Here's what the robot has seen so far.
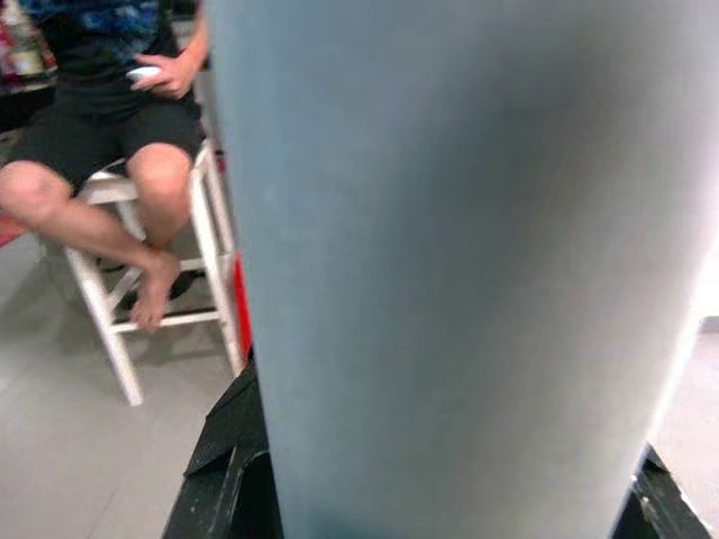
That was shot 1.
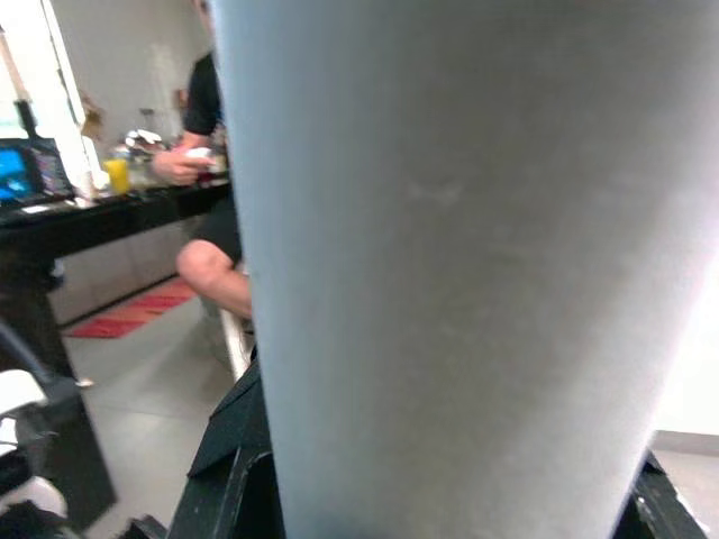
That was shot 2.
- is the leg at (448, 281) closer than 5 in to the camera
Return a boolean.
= True
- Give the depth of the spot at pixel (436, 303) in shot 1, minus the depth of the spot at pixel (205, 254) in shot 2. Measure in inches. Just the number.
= -38.7
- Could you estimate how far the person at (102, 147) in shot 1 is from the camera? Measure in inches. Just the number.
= 38.3
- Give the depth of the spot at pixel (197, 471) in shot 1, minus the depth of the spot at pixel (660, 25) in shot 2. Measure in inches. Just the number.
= 1.0
